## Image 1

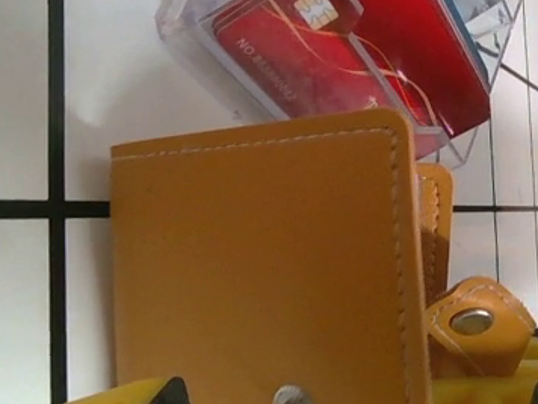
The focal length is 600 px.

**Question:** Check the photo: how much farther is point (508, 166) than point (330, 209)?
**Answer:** 288 mm

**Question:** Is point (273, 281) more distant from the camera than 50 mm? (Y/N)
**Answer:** Y

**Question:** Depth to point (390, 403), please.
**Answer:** 105 mm

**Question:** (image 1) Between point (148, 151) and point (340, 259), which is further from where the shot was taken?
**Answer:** point (148, 151)

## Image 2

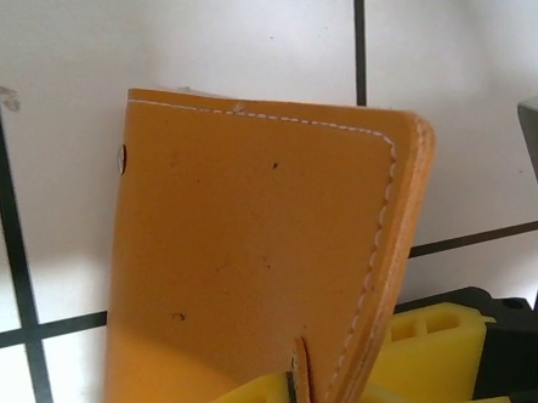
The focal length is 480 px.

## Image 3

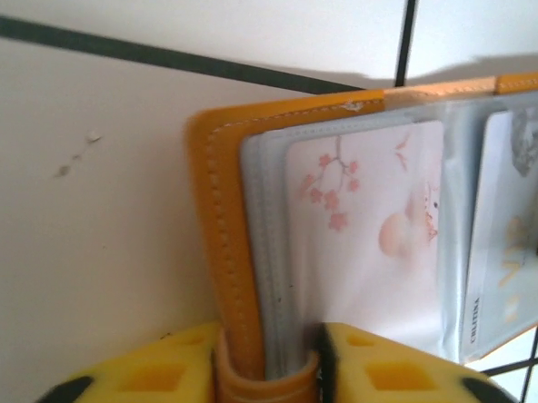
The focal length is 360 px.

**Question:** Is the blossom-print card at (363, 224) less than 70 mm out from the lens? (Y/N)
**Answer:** N

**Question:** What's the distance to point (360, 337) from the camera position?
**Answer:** 80 mm

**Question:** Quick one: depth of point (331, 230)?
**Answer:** 85 mm

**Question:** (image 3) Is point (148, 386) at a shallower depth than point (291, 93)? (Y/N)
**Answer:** Y

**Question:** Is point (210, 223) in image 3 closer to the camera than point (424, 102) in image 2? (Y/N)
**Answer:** Y

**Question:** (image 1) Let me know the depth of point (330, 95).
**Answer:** 183 mm

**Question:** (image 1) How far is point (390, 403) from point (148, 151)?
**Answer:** 74 mm

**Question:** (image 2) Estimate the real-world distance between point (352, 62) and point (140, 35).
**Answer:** 63 mm

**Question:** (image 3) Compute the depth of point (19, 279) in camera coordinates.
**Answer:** 74 mm

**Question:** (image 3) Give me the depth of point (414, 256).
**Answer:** 103 mm

